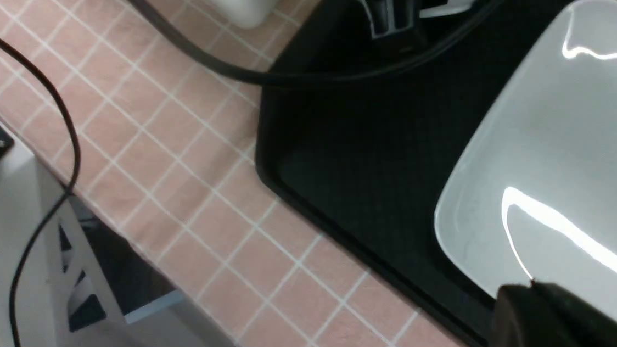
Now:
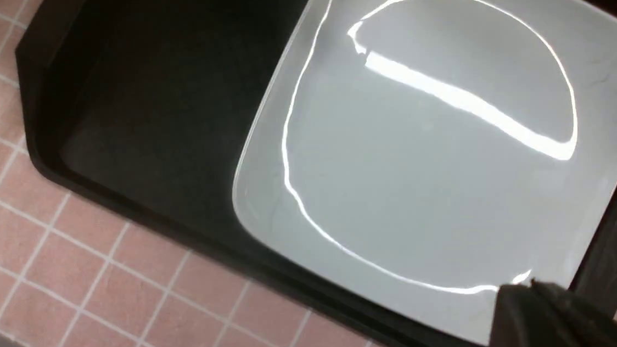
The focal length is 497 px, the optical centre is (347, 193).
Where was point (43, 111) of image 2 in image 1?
[274, 129]
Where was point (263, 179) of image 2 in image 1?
[448, 219]
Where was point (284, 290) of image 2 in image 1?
[450, 327]
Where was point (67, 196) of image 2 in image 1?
[274, 202]
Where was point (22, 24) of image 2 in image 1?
[268, 58]
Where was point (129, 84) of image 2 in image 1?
[345, 117]
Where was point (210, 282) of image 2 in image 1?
[381, 303]
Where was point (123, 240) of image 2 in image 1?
[313, 249]
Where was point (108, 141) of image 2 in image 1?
[318, 163]
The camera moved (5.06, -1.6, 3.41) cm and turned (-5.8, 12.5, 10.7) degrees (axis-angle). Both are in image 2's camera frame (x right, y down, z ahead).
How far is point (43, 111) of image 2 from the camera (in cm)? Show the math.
In image 1: (274, 129)
Lens distortion: small
Without the rotation = (274, 129) rotated by (5.8, -12.5, -10.7) degrees = (139, 98)
Shift in x = 139 - 43 = 96 px
Pixels from centre = 139 - 347 = -208 px
Depth = (focal length · move right - pixels from centre · move ahead) / shift = (497 · 5.06 - (-208) · 3.41) / 96 = (2514.82 - (-709.28)) / 96 = 3224.1 / 96 = 33.6 cm
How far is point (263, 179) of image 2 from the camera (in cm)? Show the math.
In image 1: (448, 219)
Lens distortion: small
Without the rotation = (448, 219) rotated by (5.8, -12.5, -10.7) degrees = (337, 160)
Shift in x = 337 - 263 = 74 px
Pixels from centre = 337 - 347 = -10 px
Depth = (focal length · move right - pixels from centre · move ahead) / shift = (497 · 5.06 - (-10) · 3.41) / 74 = (2514.82 - (-34.1)) / 74 = 2548.92 / 74 = 34.4 cm
